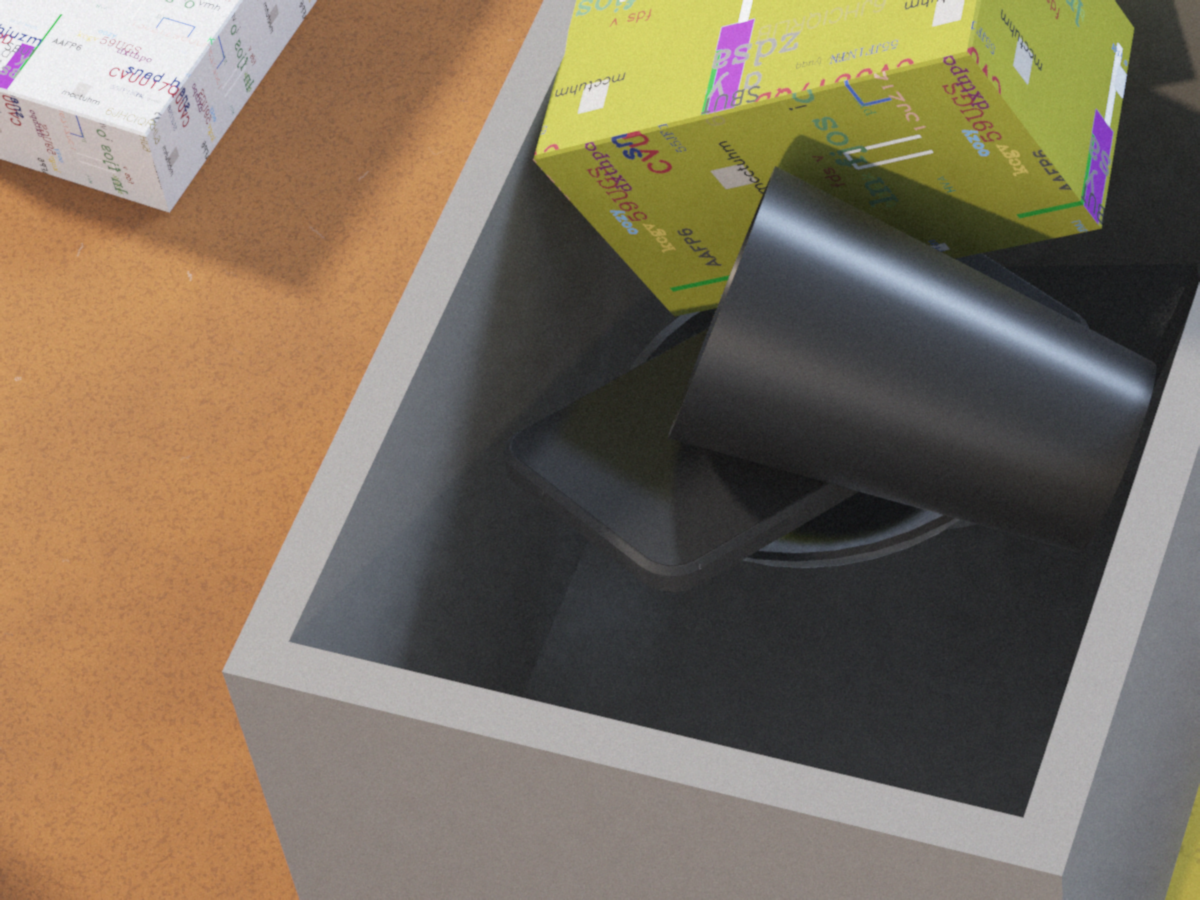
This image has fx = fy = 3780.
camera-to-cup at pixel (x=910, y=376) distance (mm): 895
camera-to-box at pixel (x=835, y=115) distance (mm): 924
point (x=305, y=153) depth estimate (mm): 1201
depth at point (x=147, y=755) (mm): 1069
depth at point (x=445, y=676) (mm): 994
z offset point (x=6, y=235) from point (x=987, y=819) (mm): 364
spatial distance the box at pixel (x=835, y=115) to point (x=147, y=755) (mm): 289
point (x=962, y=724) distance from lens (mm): 1042
